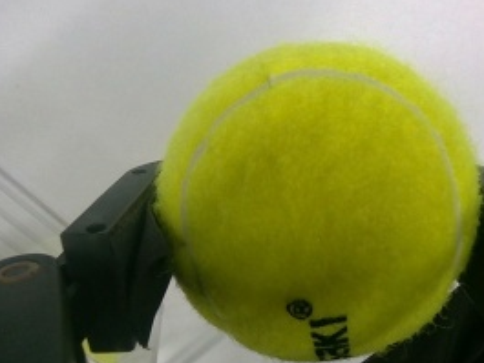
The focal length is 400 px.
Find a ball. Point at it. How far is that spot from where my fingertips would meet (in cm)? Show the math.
Where the fingertips would meet: pixel (309, 194), depth ≈ 10.8 cm
Ball: pixel (316, 199), depth ≈ 7.6 cm
Ahead = object depth − fingertip depth = 7.6 − 10.8 = -3.2 cm
Right of the fingertips ≈ 0.0 cm
Down from the fingertips ≈ 0.2 cm
Straight-line distance = √(ahead² + right² + down²) = √((-3.2)² + 0.0² + 0.2²) = 3.2 cm
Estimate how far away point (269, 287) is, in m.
0.08
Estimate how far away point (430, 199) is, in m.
0.08
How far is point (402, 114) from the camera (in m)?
0.08
